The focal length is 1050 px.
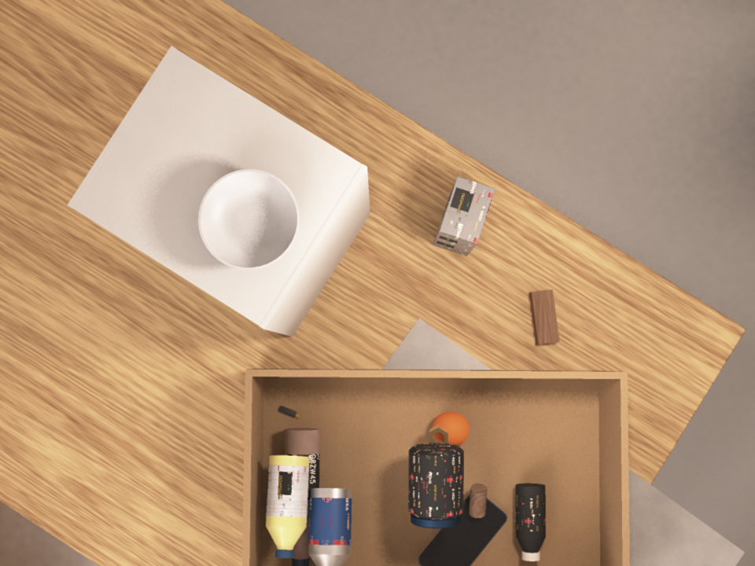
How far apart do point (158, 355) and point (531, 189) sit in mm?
1182

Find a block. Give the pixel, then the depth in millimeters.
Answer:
[544,317], 1789 millimeters

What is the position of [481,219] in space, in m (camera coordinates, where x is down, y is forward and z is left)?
(-0.099, 1.636, -0.163)

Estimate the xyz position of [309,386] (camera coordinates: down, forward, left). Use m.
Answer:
(0.179, 1.809, 0.117)

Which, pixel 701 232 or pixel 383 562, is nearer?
pixel 383 562

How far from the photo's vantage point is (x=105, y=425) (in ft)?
5.938

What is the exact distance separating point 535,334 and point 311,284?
431mm

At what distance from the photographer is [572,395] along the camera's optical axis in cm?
180.7

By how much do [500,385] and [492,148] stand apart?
99.0 centimetres

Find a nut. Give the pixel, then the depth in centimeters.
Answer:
[441,430], 172.4 centimeters

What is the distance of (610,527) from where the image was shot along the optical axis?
5.598ft

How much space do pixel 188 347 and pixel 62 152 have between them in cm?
41.0

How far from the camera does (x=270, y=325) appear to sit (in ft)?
4.675

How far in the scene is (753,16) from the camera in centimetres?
267.2

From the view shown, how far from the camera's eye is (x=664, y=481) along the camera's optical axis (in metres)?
2.587

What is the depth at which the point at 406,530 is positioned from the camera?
5.875ft

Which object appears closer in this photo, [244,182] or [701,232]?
[244,182]

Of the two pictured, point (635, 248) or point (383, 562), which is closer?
point (383, 562)

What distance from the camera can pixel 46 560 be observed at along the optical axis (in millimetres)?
2577
